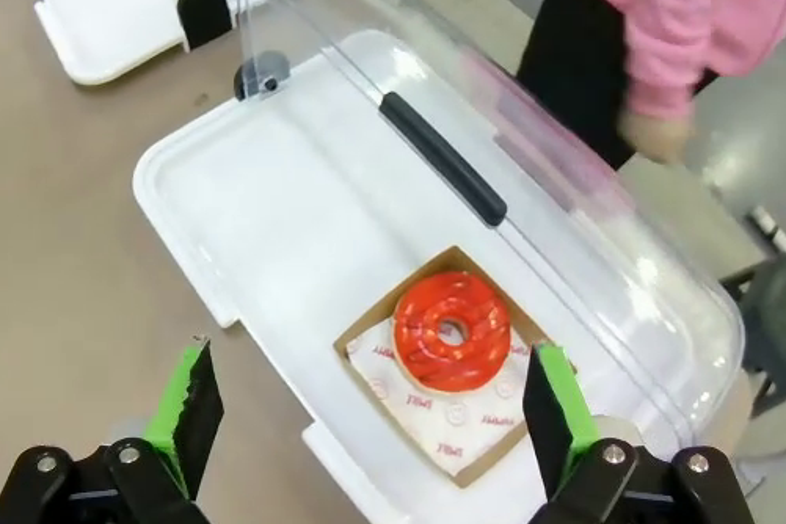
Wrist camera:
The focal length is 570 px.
Question: How wide is the red donut where the fingers would close on it, in meters? A rough figure will do.
Answer: 0.09

Question: Between the cardboard box @ column 451, row 259 and the red donut @ column 455, row 300, how far is it, in meters? A rough figure will do.
Answer: 0.04

